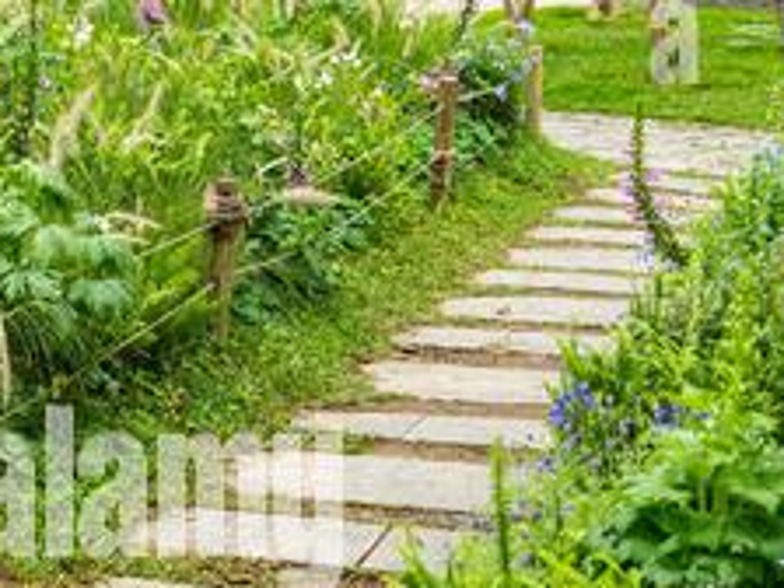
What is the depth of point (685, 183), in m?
9.938
